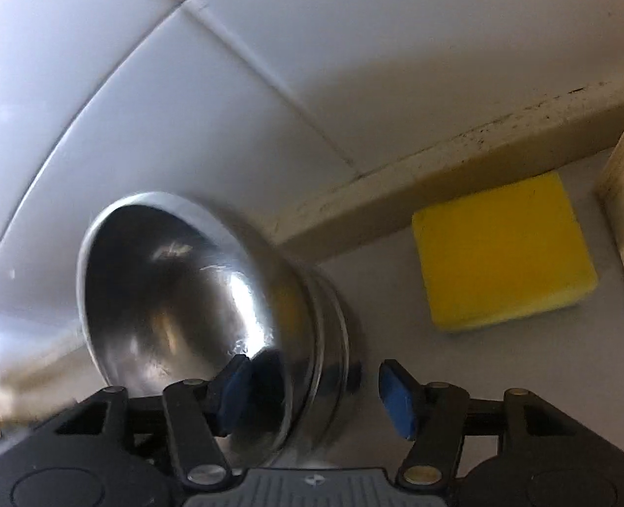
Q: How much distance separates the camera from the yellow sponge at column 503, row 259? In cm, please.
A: It's about 15.7 centimetres away.
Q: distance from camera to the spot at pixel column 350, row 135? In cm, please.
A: 20.2 centimetres or so.
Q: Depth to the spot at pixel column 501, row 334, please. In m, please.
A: 0.176 metres, roughly.
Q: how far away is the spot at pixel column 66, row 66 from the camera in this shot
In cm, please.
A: Estimated at 12.5 centimetres.
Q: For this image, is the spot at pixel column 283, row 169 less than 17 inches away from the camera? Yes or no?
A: yes
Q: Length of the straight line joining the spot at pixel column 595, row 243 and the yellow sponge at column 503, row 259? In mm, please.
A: Looks like 67 millimetres.
